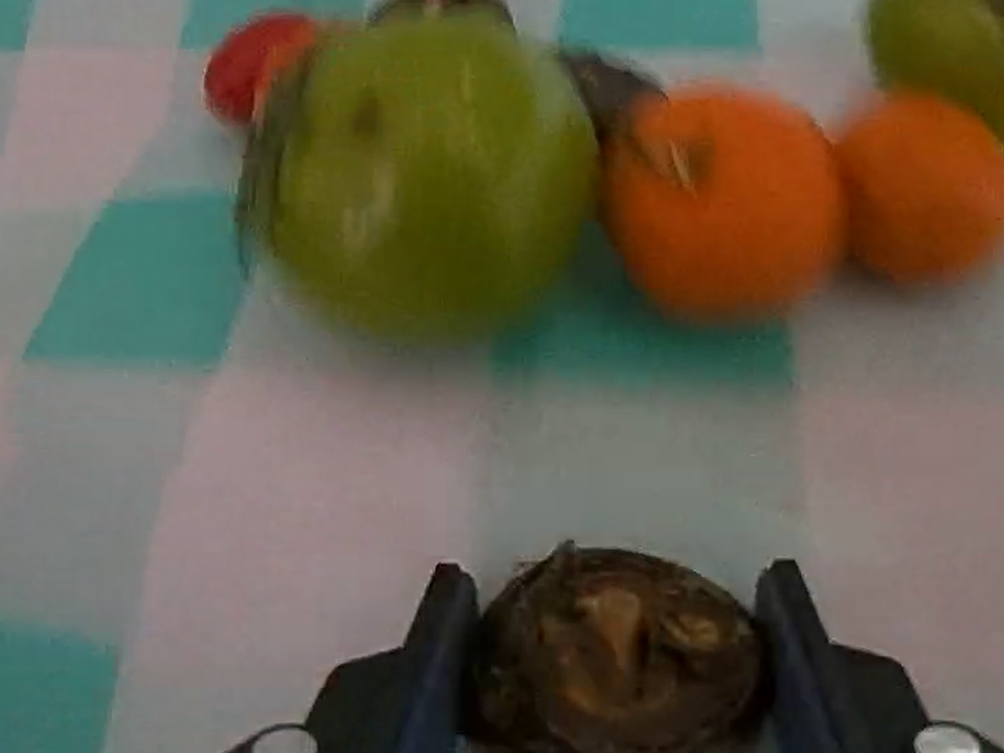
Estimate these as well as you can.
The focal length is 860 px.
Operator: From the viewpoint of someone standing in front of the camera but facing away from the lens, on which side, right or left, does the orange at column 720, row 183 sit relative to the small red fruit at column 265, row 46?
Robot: right
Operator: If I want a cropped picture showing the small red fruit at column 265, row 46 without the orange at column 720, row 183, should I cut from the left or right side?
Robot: right
